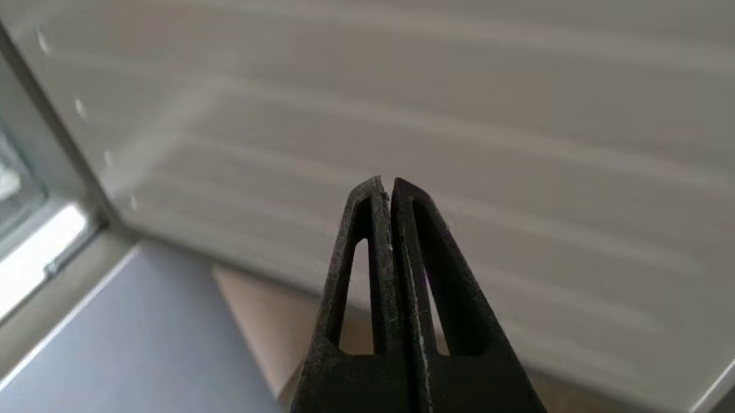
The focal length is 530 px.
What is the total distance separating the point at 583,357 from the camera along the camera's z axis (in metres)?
0.35

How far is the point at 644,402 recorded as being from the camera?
35.5 cm

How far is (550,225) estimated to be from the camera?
290 millimetres

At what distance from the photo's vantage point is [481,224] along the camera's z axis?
310 millimetres

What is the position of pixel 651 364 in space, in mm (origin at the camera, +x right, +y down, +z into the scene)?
(175, 98, 329)

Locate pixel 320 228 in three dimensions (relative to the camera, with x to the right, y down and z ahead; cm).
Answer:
(-3.6, 1.6, 38.9)

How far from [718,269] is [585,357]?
0.382ft

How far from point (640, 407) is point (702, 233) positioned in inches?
6.55

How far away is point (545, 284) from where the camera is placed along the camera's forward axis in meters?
0.32

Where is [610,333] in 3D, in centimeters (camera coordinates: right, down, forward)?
(14.8, 7.8, 32.6)

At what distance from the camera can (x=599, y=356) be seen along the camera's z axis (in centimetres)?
34.5

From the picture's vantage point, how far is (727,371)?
0.30 meters

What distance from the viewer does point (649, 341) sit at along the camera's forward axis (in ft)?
1.04

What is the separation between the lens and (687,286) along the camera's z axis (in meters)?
0.28
